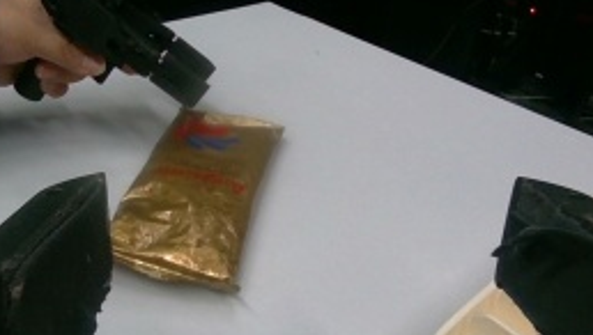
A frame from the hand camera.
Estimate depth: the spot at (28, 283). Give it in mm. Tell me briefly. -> Seen from the camera, the spot at (28, 283) lies at a depth of 62mm.
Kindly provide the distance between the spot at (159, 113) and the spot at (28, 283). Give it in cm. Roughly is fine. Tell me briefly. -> The straight-line distance between the spot at (159, 113) and the spot at (28, 283) is 42cm.
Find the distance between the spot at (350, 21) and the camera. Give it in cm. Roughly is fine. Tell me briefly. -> The spot at (350, 21) is at a depth of 191cm.
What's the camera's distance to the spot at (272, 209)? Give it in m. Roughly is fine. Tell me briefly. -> Along the camera's viewing axis, the spot at (272, 209) is 0.36m out.
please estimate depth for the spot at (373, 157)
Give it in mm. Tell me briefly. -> From where the picture was taken, the spot at (373, 157) is about 436mm away.
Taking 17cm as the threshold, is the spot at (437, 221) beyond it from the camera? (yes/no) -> yes
